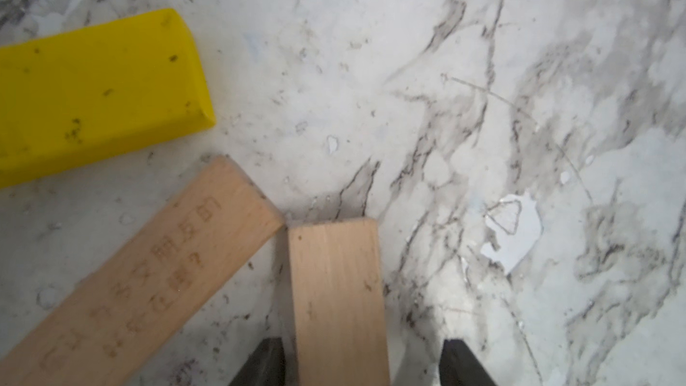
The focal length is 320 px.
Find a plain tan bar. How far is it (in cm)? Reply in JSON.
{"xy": [338, 324], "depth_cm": 8.3}
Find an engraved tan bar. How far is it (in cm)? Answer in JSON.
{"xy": [144, 299], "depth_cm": 8.1}
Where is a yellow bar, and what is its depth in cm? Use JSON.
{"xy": [43, 103], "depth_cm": 8.0}
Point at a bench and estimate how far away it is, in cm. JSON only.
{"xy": [593, 73], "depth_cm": 11.7}
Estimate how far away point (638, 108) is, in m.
0.119
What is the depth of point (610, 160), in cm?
11.6
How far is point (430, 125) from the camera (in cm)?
10.8
